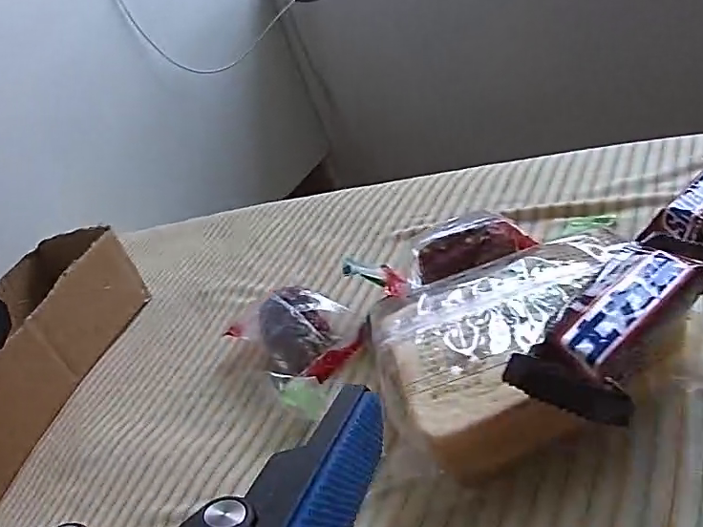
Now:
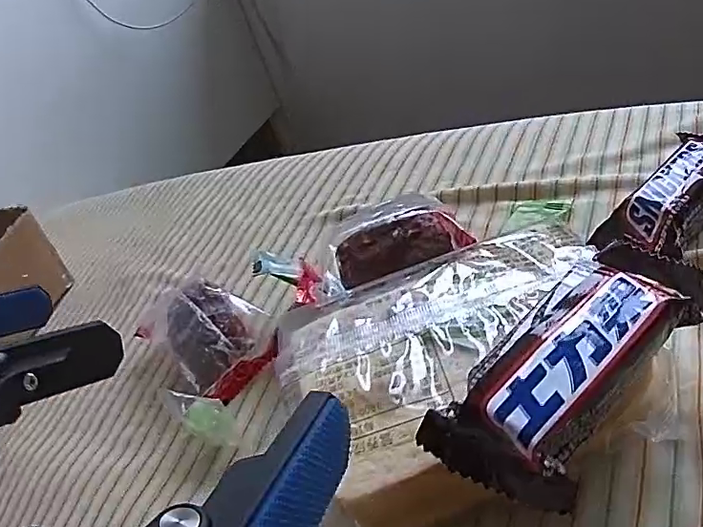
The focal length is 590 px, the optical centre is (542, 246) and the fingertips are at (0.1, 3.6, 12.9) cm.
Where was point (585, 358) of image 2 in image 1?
[635, 306]
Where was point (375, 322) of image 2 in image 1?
[459, 302]
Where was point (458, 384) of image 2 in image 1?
[531, 341]
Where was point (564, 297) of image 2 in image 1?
[615, 268]
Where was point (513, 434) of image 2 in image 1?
[582, 359]
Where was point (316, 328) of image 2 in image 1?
[407, 311]
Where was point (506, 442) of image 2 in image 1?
[577, 367]
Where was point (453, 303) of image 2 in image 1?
[524, 285]
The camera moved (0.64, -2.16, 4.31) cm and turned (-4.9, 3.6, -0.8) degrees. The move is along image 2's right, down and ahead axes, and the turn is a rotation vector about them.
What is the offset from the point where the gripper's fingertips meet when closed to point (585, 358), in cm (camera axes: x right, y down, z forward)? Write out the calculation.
Same point in image 1: (635, 306)
Lens distortion: small
Without the rotation = (635, 306) rotated by (4.9, -3.6, 0.8) degrees = (596, 256)
Disparity in y = 256 - 358 = -102 px
Pixels from centre = 256 - 246 = 10 px
Depth = (focal length * move down - pixels from centre * move ahead) / disparity = (590 * (-2.16) - 10 * 4.31) / (-102) = (-1274.4 - 43.1) / (-102) = -1317.5 / (-102) = 12.9 cm
Right of the camera = (x - centre x) * depth / focal length = (585 - 542) * 12.9 / 590 = 0.9 cm
Down from the camera = (y - centre y) * depth / focal length = (358 - 246) * 12.9 / 590 = 2.4 cm
From the fingertips = (right, down, depth) - fingertips = (0.9, 2.4, 12.9) - (0.1, 3.6, 12.9) = (0.8, -1.2, 0.0) cm
Would the fingertips close on that exact spot? maybe
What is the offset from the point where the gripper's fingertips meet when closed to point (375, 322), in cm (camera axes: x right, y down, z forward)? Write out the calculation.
Same point in image 1: (459, 302)
Lens distortion: small
Without the rotation = (459, 302) rotated by (4.9, -3.6, 0.8) degrees = (421, 250)
Disparity in y = 250 - 322 = -72 px
Pixels from centre = 250 - 246 = 4 px
Depth = (focal length * move down - pixels from centre * move ahead) / disparity = (590 * (-2.16) - 4 * 4.31) / (-72) = (-1274.4 - 17.24) / (-72) = -1291.64 / (-72) = 17.9 cm
Right of the camera ~ -5.2 cm
Down from the camera ~ 2.4 cm
From the fingertips = (right, down, depth) - fingertips = (-5.2, 2.4, 17.9) - (0.1, 3.6, 12.9) = (-5.3, -1.2, 5.0) cm
Would the fingertips close on that exact spot? no
